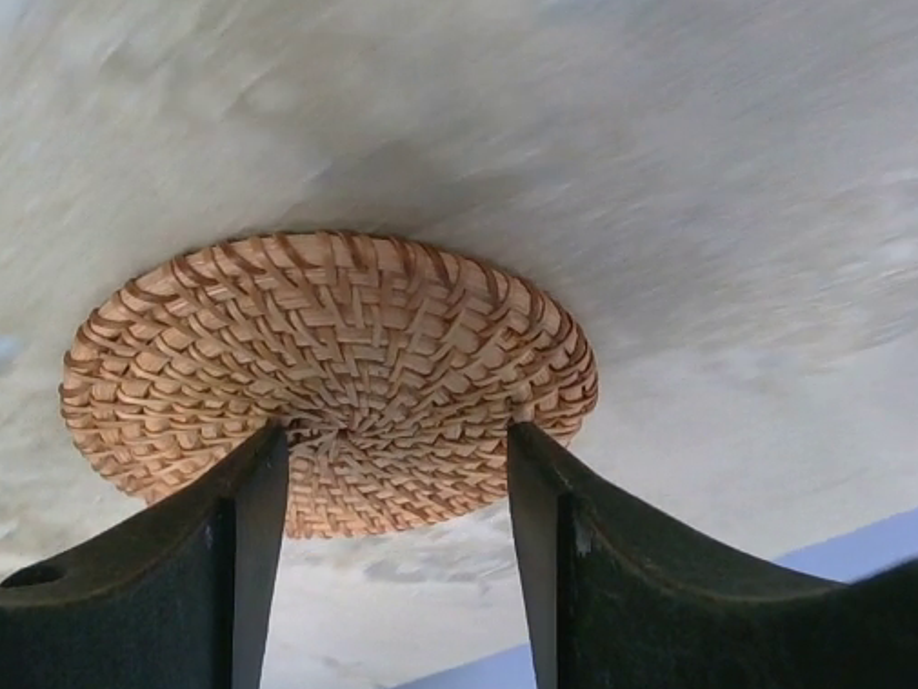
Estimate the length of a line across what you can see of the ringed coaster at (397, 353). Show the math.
Physical span ≈ 10.4 cm
Opposite edges: (62, 385), (597, 385)
Span in the image = 597 − 62 = 535 px
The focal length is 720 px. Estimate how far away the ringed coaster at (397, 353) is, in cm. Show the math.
Distance = focal length × physical span / span in the image = 720 × 10.4 / 535 = 14.0 cm
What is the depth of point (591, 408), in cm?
15.2
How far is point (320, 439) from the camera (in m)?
0.149
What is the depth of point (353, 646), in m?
0.293
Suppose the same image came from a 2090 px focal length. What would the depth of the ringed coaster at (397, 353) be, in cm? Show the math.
Distance = focal length × physical span / span in the image = 2090 × 10.4 / 535 = 40.6 cm
